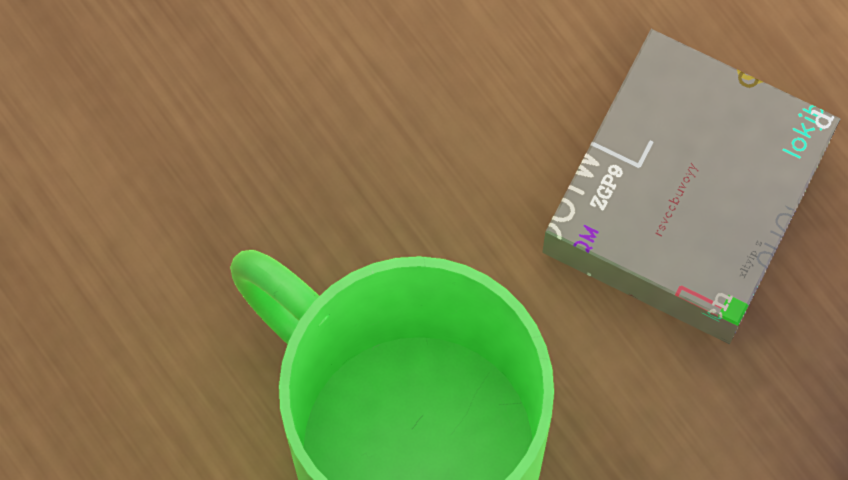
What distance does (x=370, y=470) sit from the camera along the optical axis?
872 mm

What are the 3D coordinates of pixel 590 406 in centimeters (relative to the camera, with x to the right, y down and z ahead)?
(5.6, 5.6, 88.2)

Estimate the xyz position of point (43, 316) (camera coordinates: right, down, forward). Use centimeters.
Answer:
(-12.9, 2.6, 89.1)

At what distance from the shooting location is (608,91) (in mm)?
912

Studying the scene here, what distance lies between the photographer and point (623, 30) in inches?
36.16

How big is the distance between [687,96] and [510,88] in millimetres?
66

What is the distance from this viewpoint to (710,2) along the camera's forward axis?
92.1 centimetres

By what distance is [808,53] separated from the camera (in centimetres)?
91.6

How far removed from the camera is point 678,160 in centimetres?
87.7

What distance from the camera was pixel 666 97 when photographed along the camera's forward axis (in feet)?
2.90

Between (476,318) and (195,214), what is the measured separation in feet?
0.39

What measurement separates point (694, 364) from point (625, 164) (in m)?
0.07

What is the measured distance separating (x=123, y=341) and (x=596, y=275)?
0.16 meters

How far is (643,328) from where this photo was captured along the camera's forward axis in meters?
0.89

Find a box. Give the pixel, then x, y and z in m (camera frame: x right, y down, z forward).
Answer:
(689,185), at (0.088, -0.018, 0.874)
